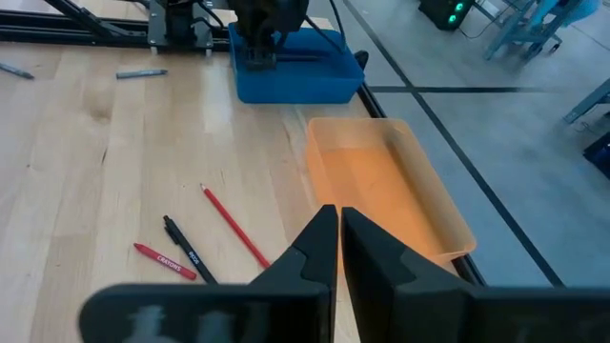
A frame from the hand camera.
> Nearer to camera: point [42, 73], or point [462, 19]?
point [42, 73]
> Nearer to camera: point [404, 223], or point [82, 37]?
point [404, 223]
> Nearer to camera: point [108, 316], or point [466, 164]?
point [108, 316]
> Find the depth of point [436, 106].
236.9 cm
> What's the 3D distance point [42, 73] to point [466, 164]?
212.6 cm
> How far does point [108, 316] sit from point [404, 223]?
49.7 cm
